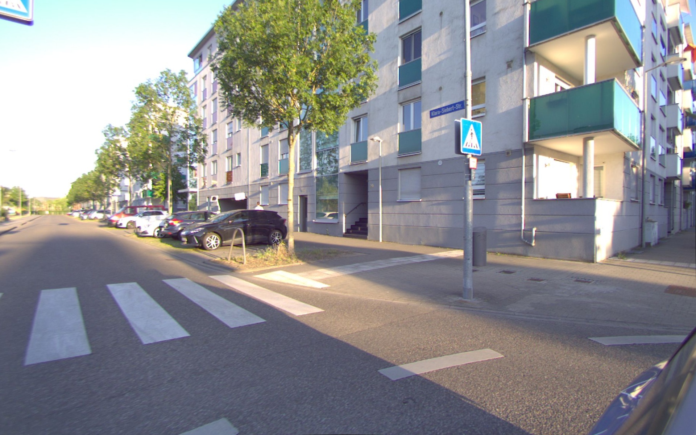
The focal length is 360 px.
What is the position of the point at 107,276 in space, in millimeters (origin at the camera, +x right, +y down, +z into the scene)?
(-5317, 1357, 8106)

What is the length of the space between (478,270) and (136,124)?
845 inches

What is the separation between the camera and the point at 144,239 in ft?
61.3

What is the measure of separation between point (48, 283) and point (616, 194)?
1680 cm

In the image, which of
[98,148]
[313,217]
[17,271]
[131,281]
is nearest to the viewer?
[131,281]

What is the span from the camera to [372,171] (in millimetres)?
17045

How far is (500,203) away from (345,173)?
28.0 feet

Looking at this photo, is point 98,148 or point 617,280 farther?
point 98,148

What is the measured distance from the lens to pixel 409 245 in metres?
13.8

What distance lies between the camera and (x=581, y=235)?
10330 mm

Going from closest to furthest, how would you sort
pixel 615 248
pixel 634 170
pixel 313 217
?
pixel 615 248
pixel 634 170
pixel 313 217

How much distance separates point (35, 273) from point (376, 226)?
1220 centimetres

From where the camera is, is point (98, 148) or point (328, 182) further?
point (98, 148)

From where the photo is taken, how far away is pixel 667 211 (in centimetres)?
2001

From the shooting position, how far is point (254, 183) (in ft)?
88.7

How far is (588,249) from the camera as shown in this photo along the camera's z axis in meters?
10.2

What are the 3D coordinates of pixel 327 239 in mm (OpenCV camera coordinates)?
(-784, 1183, 17338)

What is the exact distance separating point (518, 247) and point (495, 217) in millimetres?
1213

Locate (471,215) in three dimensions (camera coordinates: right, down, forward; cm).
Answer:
(463, 8, 1306)

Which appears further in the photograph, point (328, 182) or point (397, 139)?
point (328, 182)

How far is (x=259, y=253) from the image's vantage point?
11343mm

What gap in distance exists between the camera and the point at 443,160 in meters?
14.0

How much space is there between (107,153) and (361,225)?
92.1 feet
